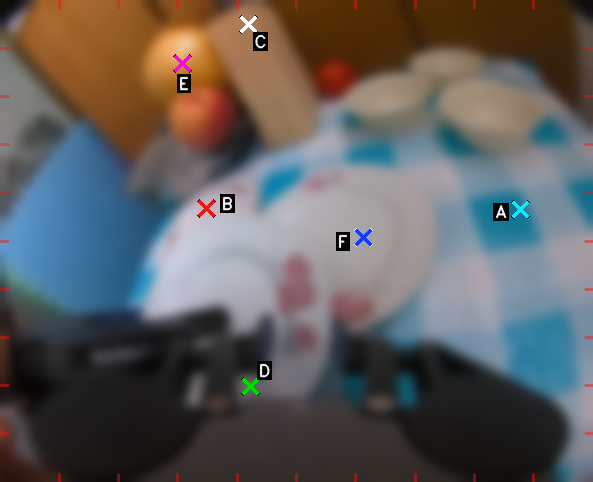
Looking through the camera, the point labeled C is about 10 in away.
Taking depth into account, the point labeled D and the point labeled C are 15 in apart.
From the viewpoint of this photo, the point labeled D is 6 in away.
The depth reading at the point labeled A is 7 in.
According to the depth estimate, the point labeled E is 11 in from the camera.
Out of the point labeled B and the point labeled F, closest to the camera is the point labeled F.
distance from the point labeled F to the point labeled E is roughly 13 in
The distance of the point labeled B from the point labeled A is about 15 in.
